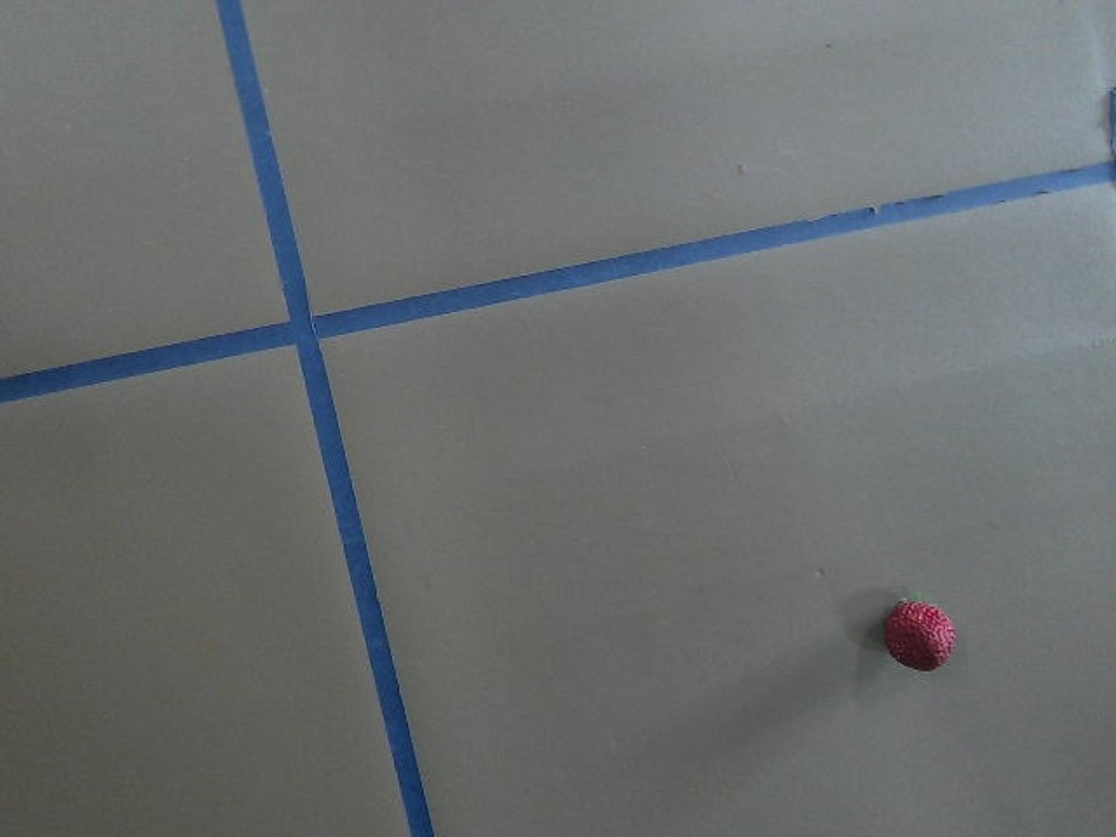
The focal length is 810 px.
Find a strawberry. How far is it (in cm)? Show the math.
Pixel: (919, 628)
Edge pixels: (920, 602), (920, 670)
Apparent span = 670 - 602 = 68 px
True span ≈ 3.0 cm
Distance from the camera = focal length · true span / apparent span = 810 · 3.0 / 68 = 35.7 cm
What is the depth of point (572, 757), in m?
0.369
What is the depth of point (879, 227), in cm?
38.0
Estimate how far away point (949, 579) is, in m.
0.391
